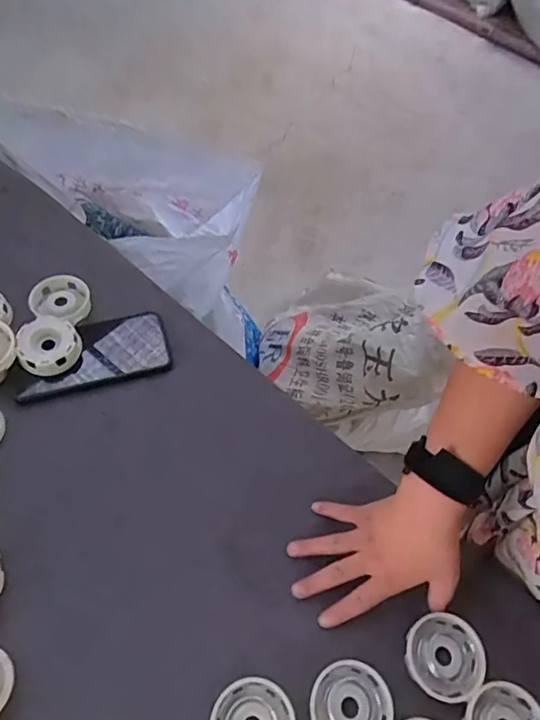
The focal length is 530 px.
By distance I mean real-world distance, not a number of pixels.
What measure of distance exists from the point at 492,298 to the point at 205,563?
12.35 inches

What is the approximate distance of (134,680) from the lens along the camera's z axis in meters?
0.404

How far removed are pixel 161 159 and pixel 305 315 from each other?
338 millimetres

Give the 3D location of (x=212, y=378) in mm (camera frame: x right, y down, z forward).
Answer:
(-59, 19, 540)

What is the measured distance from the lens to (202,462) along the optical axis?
1.666 feet

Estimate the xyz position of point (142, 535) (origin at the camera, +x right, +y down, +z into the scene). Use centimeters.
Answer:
(-11.0, 15.2, 45.7)

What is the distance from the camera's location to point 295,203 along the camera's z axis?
1.180 metres

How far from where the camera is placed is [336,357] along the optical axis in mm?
823

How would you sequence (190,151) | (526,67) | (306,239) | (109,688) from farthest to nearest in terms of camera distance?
(306,239)
(526,67)
(190,151)
(109,688)

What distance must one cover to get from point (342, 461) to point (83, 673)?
11.01 inches

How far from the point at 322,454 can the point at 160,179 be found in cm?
45.2

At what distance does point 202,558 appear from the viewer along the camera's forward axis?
0.456 meters

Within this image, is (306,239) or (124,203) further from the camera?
(306,239)

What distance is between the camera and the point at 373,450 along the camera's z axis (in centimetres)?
108.9

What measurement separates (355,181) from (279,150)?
17.7 centimetres

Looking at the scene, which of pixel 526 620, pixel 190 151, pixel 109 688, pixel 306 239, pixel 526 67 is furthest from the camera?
pixel 306 239

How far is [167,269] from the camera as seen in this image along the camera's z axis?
0.642 metres

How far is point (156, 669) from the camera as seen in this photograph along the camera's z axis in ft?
1.344

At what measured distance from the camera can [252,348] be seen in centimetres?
93.9

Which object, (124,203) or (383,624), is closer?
(383,624)

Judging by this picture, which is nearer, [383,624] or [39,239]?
[383,624]

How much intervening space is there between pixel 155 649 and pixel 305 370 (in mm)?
522

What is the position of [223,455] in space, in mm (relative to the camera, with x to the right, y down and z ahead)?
(-46, 93, 516)
